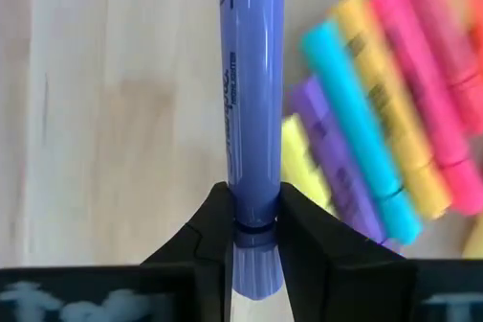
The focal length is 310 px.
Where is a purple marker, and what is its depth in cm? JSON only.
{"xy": [251, 91], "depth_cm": 8.4}
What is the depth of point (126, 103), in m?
0.18
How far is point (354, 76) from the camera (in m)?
0.15
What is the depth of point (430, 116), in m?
0.15
